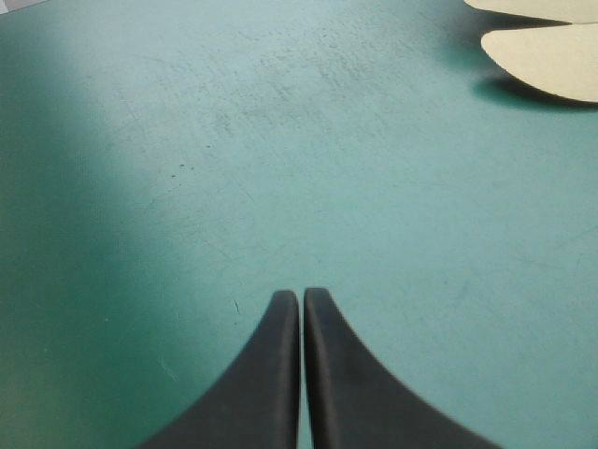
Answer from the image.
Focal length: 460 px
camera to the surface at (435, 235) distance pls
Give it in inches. 12.7
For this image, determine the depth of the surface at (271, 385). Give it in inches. 2.9
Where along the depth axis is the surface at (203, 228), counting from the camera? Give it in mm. 346
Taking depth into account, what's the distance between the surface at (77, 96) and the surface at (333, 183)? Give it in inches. 11.7
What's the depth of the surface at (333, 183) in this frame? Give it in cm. 36.5
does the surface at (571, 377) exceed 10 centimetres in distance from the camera Yes
